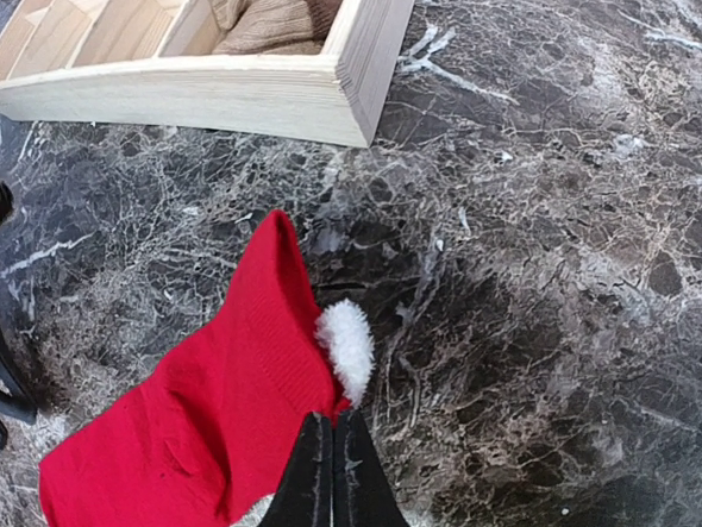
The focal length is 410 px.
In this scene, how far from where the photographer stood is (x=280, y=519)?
47 mm

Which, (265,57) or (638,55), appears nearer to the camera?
(265,57)

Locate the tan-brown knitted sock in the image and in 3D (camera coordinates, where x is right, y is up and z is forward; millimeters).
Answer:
(263,8), at (-32, 98, 133)

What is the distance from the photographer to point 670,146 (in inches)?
5.21

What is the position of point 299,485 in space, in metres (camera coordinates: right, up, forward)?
(-0.008, -0.034, 0.055)

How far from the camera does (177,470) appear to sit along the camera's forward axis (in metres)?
0.142

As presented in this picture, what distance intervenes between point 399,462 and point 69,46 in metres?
0.316

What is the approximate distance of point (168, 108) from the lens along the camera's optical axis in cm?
16.8

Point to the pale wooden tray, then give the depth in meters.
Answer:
(198, 98), 0.151 meters

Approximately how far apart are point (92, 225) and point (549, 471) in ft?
0.806

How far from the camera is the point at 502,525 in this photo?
0.121 m

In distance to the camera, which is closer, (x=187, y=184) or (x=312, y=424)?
(x=312, y=424)

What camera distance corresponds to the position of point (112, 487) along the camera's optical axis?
0.492ft

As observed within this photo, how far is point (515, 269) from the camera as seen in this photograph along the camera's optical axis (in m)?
0.140

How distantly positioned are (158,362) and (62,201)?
131mm

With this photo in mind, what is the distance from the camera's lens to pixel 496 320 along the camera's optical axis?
5.44 inches

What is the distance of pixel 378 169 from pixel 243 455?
0.121 metres

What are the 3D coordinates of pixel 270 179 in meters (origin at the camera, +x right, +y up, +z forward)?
(-0.034, 0.036, 0.171)

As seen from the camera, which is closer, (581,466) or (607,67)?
(581,466)
